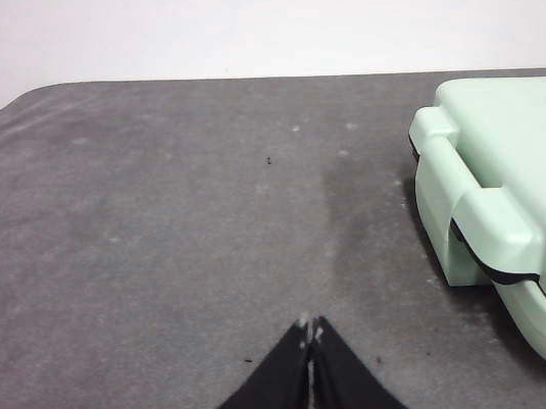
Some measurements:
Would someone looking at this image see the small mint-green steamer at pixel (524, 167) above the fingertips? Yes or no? Yes
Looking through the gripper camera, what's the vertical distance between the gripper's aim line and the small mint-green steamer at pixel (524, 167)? Up: 9 mm
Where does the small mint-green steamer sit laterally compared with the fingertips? Right: 116 mm
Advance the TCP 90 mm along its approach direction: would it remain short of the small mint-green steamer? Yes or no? Yes
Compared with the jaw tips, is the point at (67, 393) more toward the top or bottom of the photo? Bottom
